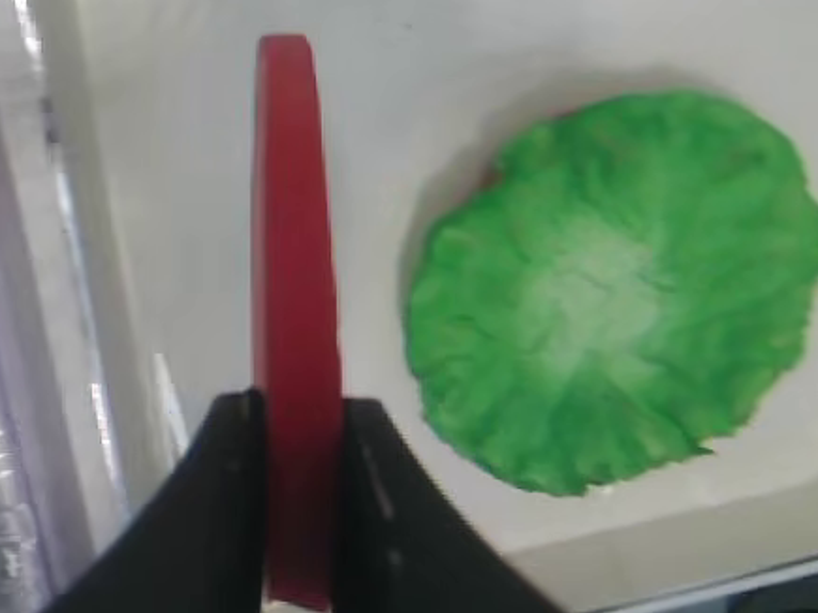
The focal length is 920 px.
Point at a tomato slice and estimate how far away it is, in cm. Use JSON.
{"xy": [296, 307], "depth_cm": 10.0}
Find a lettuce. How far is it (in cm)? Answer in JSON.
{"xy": [615, 286], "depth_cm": 24.9}
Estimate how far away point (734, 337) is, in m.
0.27
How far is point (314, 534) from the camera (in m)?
0.10
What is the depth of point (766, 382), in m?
0.27
